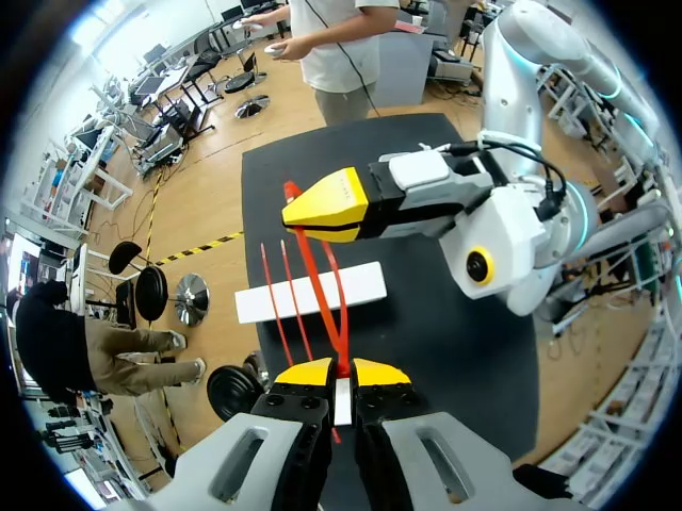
1. From this vantage point, how far off is the surface at (423,85)? Give it in centimetres. Number only.
136.7
2. From this vantage point, how far off is the surface at (239,240)? Give it in centimetres. Number only.
140.7
3. From this vantage point, how far off is the surface at (416,400)? Give it in centimetres. Number only.
6.3
4. From this vantage point, how far off is the surface at (449,394)? Give it in centimetres. Number only.
42.0
5. From this vantage point, how far off is the surface at (313,106)? Give it in centimetres. Number only.
163.8
